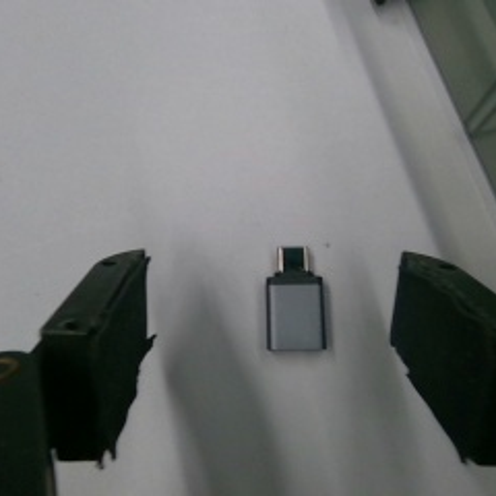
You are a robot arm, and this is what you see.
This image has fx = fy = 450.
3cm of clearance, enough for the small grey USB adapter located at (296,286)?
yes
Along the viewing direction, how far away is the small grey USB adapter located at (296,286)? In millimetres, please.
Somewhere near 113mm.
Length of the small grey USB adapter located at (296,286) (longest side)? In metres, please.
0.026m, roughly.
